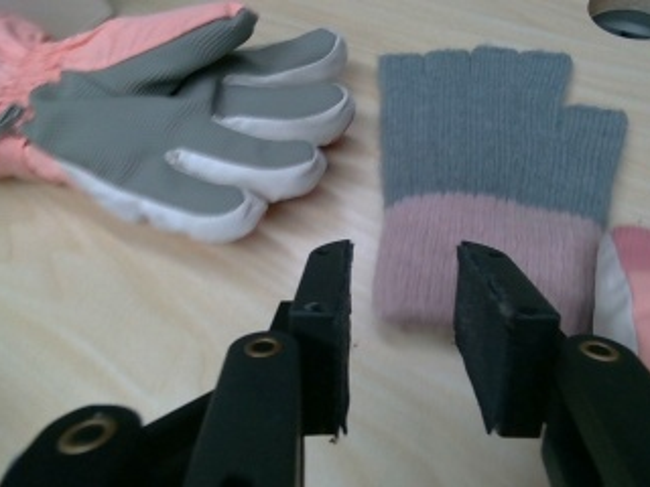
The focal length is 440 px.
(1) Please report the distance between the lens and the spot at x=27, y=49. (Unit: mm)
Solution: 235
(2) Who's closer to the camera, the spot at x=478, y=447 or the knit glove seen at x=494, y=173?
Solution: spot at x=478, y=447
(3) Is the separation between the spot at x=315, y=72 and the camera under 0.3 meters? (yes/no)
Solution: yes
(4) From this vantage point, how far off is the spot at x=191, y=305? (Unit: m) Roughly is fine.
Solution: 0.19
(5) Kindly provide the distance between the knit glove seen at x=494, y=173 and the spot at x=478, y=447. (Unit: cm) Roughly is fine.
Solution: 11
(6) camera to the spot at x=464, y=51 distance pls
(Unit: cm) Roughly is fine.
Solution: 23
